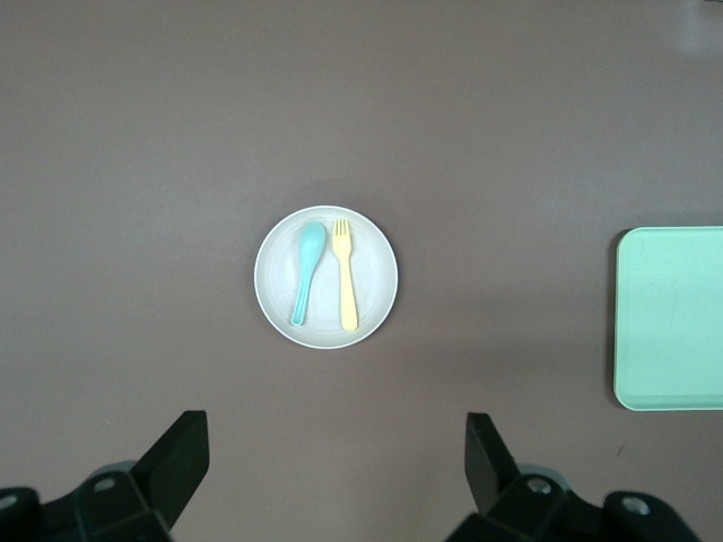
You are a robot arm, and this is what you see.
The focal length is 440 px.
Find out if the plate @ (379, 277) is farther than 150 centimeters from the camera No.
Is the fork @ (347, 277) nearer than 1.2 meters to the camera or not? Yes.
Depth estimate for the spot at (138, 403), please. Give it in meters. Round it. Roughly 0.64 meters.
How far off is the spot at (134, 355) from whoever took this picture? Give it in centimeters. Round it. Roughly 64 centimeters.
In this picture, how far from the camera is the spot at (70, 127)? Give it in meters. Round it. Roughly 0.62 meters.
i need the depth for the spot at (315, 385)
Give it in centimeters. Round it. Roughly 64 centimeters.
